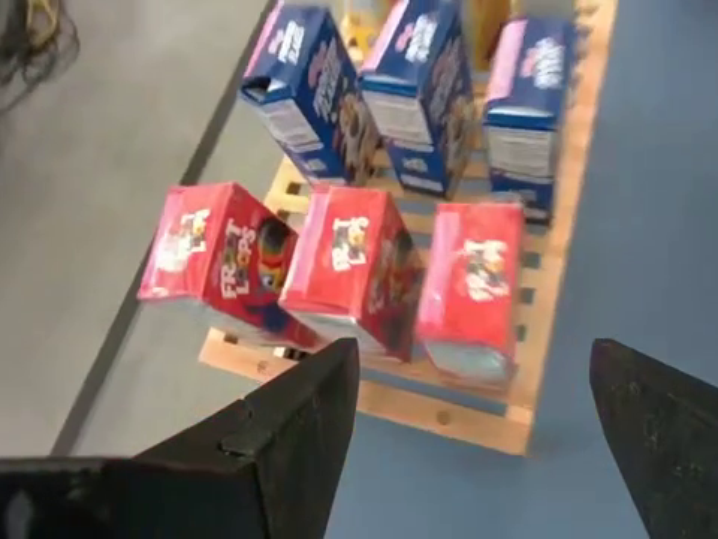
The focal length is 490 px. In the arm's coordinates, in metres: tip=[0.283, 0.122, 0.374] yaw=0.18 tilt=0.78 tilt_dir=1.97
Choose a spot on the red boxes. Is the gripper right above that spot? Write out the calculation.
Red boxes: at (353, 277)
Going straight down, the gripper lands at: (524, 438)
Error right in the picture ~ -0.071 m
Error up in the picture ~ 0.067 m
Picture right, in the arm's axes = (cos(yaw), sin(yaw)) = (cos(0.18), sin(0.18)) = (0.984, 0.179)
Picture up, in the arm's axes = (-sin(yaw), cos(yaw)) = (-0.179, 0.984)
Move = error right * picture right + error up * picture up = -0.071 * (0.984, 0.179) + 0.067 * (-0.179, 0.984) = (-0.082, 0.053) m
Target = tip + move = (0.283, 0.122) + (-0.082, 0.053) = (0.201, 0.175) m
Length of the move = sqrt((-0.082)**2 + 0.053**2) = 0.098 m
Lined up (within 0.02 m)? 0.098 >= 0.02, so no
